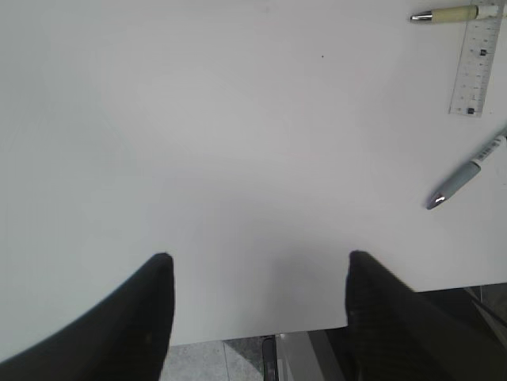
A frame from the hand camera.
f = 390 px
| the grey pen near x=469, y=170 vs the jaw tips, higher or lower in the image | Higher. |
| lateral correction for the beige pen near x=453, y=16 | Right: 0.17 meters. |
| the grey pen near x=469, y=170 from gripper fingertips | 0.29 meters. |
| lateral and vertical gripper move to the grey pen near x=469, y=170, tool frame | Right: 0.18 meters, down: 0.04 meters. |
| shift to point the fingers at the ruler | Right: 0.20 meters, up: 0.07 meters. |
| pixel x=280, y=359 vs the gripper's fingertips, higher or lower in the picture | Lower. |
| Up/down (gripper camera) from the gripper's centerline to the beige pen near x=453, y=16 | Up. |
